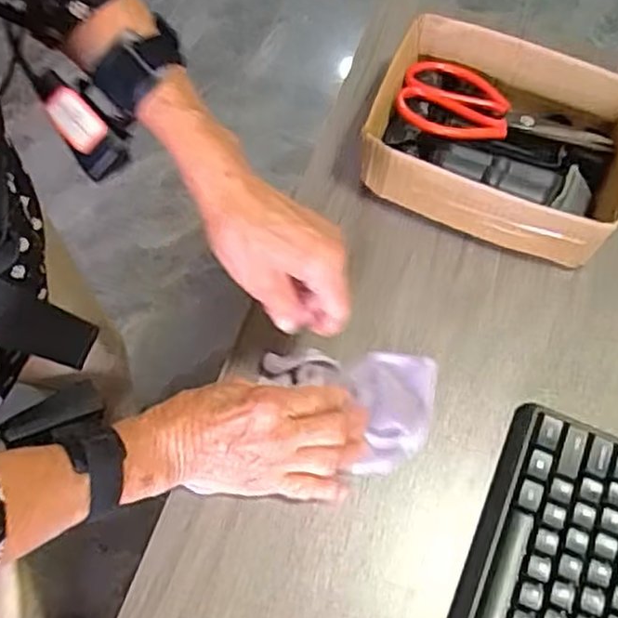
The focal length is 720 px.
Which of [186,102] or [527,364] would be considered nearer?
[186,102]

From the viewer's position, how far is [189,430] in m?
0.499

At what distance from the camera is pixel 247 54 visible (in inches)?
69.17

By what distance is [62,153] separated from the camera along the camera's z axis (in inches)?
59.24

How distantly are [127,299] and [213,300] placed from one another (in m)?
0.165

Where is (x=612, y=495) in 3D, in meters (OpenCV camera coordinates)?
(0.216, 0.132, 0.532)

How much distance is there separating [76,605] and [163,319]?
19.84 inches

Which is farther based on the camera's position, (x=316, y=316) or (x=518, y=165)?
(x=518, y=165)

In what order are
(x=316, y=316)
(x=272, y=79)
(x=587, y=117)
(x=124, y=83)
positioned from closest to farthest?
1. (x=124, y=83)
2. (x=316, y=316)
3. (x=587, y=117)
4. (x=272, y=79)

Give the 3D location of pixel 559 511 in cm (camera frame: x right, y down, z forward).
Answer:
(17.8, 14.3, 52.9)

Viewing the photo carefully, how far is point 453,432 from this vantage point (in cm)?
56.5

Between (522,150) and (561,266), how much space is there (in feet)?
0.343

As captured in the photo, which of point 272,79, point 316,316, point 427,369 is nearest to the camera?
point 316,316

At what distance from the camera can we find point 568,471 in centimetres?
54.0

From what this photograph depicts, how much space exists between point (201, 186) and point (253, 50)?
1444 mm

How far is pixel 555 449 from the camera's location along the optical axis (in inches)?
21.52

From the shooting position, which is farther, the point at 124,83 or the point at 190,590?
the point at 190,590

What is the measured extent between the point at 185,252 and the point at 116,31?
1.048 meters

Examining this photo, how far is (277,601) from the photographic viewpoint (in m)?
0.524

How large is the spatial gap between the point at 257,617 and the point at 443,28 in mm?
499

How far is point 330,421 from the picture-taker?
524 millimetres

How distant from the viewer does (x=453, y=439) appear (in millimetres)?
563

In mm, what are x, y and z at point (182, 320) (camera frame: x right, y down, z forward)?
(-243, 20, 1384)
